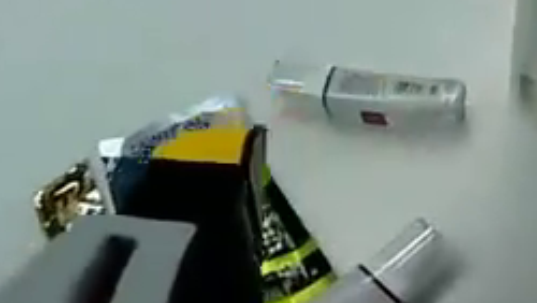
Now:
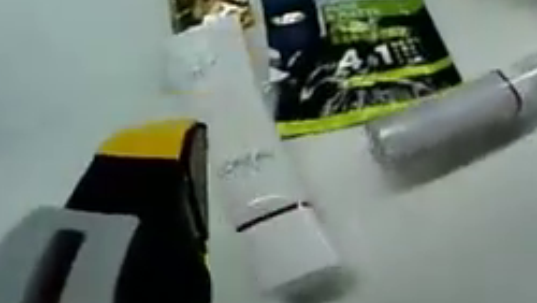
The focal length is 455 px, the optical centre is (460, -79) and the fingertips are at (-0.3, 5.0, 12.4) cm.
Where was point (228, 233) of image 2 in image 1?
out of view
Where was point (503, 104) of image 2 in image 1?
[377, 302]
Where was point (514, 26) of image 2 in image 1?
[384, 172]
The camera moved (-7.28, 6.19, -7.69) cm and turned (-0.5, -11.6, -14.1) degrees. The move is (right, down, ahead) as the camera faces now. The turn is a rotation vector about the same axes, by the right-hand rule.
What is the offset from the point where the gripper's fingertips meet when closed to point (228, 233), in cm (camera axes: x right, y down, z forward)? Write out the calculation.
Match in image 1: out of view, so can't triangulate
Estimated depth ≈ 17.3 cm
Right of the camera ≈ -12.2 cm
Down from the camera ≈ 16.4 cm
Offset = (right, down, depth) − fingertips = (-12.2, 16.4, 17.3) − (-0.3, 5.0, 12.4) = (-11.9, 11.4, 4.9) cm
Would the fingertips close on that exact spot? no
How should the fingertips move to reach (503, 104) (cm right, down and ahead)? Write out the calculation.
Match in image 1: (377, 302)
Lens distortion: too large to triangulate
Estimated depth ≈ 23.6 cm
Right of the camera ≈ 2.4 cm
Down from the camera ≈ 10.1 cm
Offset = (right, down, depth) − fingertips = (2.4, 10.1, 23.6) − (-0.3, 5.0, 12.4) = (2.7, 5.1, 11.2) cm
Would the fingertips close on that exact spot? no
